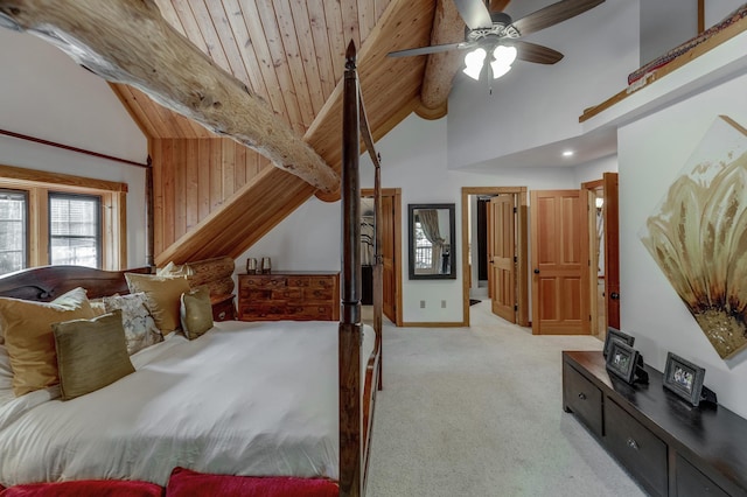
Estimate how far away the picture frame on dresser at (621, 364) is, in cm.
219.3
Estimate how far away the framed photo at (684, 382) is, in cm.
188.1
